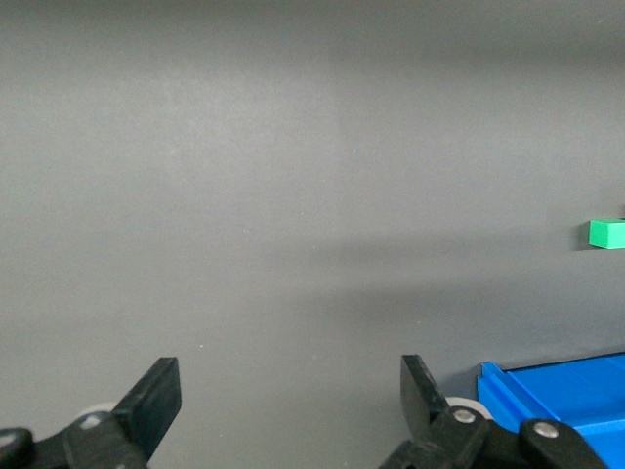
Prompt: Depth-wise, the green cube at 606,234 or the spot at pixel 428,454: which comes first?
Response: Closer: the spot at pixel 428,454

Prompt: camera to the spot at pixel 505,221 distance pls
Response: Around 519 mm.

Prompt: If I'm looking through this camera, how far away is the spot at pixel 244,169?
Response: I'd say 490 mm.

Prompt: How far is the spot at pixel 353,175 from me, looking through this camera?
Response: Looks like 497 mm.

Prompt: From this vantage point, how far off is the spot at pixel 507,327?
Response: I'd say 549 mm.

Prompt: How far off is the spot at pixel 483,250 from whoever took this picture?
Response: It's about 525 mm away.

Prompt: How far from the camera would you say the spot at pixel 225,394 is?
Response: Roughly 549 mm.

